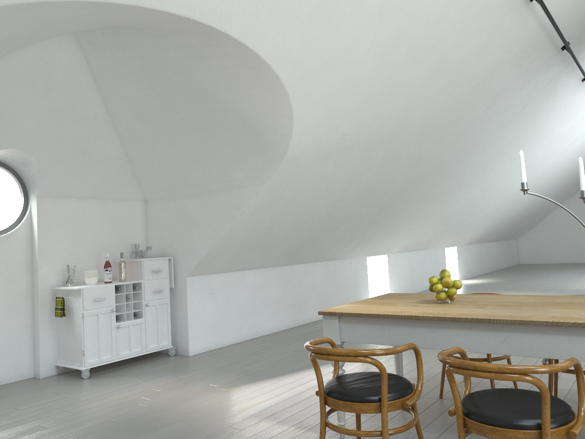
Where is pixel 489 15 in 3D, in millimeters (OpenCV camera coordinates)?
(1964, -1875, 5038)

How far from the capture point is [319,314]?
126 inches

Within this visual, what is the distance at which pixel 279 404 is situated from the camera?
3.92m

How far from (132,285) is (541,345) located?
14.2 ft

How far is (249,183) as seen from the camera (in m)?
5.36

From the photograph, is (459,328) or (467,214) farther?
(467,214)

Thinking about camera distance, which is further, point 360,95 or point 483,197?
point 483,197

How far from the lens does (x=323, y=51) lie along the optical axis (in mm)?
4054

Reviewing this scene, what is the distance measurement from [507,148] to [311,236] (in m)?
4.19

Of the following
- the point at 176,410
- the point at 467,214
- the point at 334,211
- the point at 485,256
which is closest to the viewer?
the point at 176,410

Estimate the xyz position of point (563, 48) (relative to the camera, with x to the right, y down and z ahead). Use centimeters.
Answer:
(359, -207, 671)

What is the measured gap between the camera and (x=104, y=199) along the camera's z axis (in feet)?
19.6

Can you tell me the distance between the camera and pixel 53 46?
14.1ft

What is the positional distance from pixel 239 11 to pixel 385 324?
217 cm

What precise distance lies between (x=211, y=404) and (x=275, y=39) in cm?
284

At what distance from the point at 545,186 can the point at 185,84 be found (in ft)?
39.3

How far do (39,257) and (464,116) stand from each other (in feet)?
17.8

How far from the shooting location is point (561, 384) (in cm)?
401

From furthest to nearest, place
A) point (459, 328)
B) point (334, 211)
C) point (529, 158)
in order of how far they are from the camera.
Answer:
1. point (529, 158)
2. point (334, 211)
3. point (459, 328)

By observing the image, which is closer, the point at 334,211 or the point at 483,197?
the point at 334,211

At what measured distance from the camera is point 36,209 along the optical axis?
5335 mm

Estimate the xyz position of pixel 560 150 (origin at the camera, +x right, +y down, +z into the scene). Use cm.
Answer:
(595, -119, 1125)

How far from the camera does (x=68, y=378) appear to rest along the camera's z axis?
515 cm
